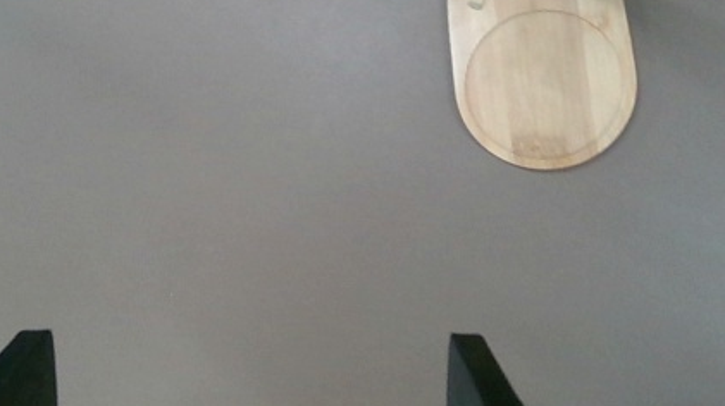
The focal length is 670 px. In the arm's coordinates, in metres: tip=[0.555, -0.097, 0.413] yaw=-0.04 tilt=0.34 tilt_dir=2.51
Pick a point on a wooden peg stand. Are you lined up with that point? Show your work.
Wooden peg stand: pixel (538, 21)
Going straight down, the gripper lands at: (421, 236)
Offset right in the image: about 0.101 m
Offset up in the image: about 0.172 m
Image right, in the arm's axes = (cos(yaw), sin(yaw)) = (cos(-0.04), sin(-0.04)) = (0.999, -0.040)
Image up, in the arm's axes = (-sin(yaw), cos(yaw)) = (0.040, 0.999)
Move = offset right * image right + offset up * image up = 0.101 * (0.999, -0.040) + 0.172 * (0.040, 0.999) = (0.108, 0.168) m
Goal = tip + move = (0.555, -0.097) + (0.108, 0.168) = (0.663, 0.071) m
Distance to move = sqrt(0.108^2 + 0.168^2) = 0.200 m
Lined up (within 0.02 m)? 0.200 >= 0.02, so no
